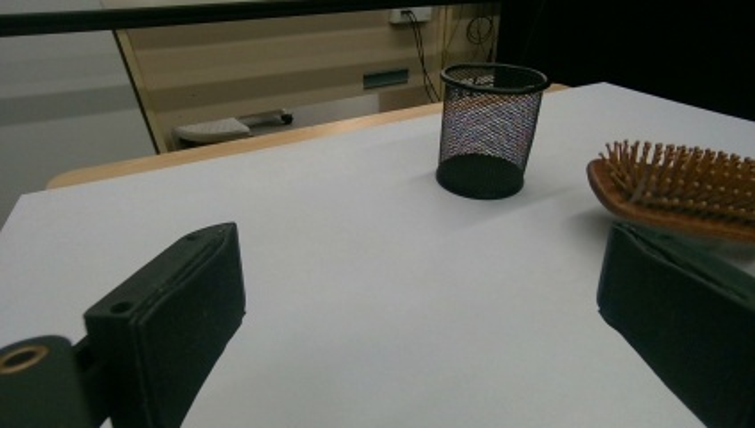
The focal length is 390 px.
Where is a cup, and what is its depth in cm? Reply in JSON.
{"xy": [494, 91], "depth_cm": 28.8}
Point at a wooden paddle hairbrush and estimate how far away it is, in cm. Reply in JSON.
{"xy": [677, 188], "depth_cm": 25.2}
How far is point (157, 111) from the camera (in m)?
1.290
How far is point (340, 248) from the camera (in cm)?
28.6
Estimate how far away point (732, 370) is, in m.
0.063
